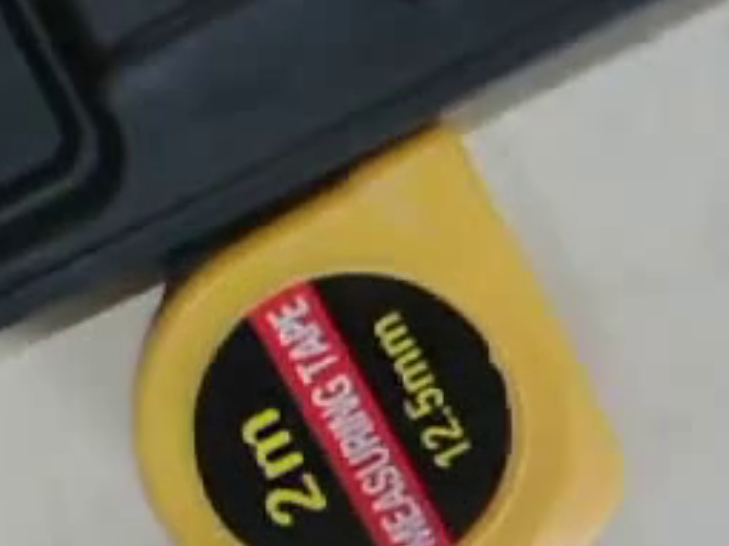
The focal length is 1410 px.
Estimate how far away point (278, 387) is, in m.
0.177
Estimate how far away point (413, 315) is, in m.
0.174
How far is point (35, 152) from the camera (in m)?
0.187
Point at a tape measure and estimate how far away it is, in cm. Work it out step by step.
Pixel: (373, 438)
Opposite edges: (167, 526), (552, 319)
Span in the image = sqrt((552 - 167)^2 + (526 - 319)^2) = 437 px
Real span ≈ 5.5 cm
Depth = focal length * real span / span in the image = 1410 * 5.5 / 437 = 17.7 cm
